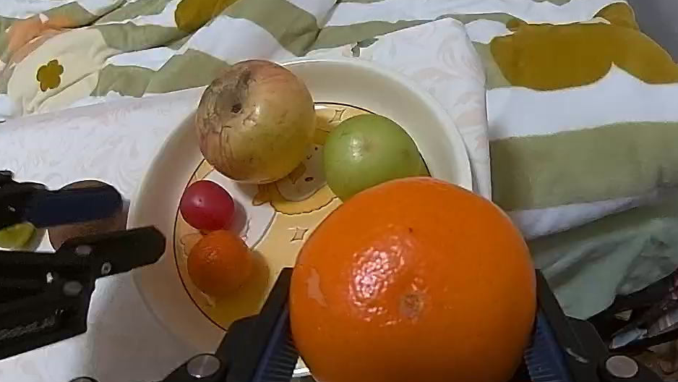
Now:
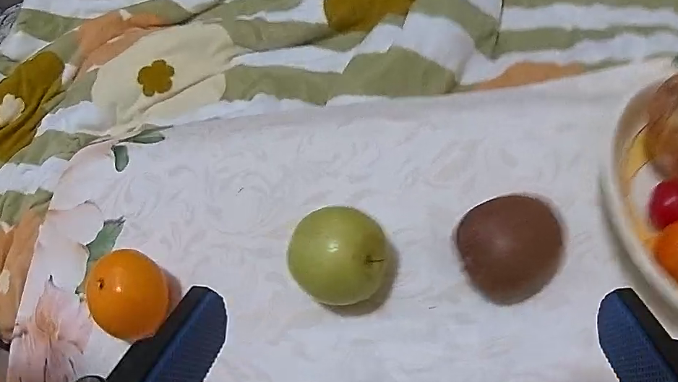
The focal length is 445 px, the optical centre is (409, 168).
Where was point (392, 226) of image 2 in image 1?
hidden
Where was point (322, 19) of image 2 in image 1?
[172, 23]
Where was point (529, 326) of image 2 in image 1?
hidden
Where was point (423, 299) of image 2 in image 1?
hidden
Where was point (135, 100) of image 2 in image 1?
[35, 94]
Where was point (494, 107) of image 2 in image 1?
[152, 106]
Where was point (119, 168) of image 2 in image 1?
out of view
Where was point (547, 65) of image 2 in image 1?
hidden
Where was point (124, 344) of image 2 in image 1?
out of view
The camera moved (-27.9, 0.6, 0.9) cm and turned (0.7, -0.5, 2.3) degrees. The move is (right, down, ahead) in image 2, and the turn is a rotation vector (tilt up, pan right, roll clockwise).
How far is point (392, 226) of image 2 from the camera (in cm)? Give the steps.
Same point in image 1: hidden, so can't triangulate
Estimated depth ≈ 27.4 cm
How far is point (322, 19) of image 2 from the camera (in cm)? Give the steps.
Same point in image 1: (172, 23)
Lens distortion: too large to triangulate
Estimated depth ≈ 66.3 cm
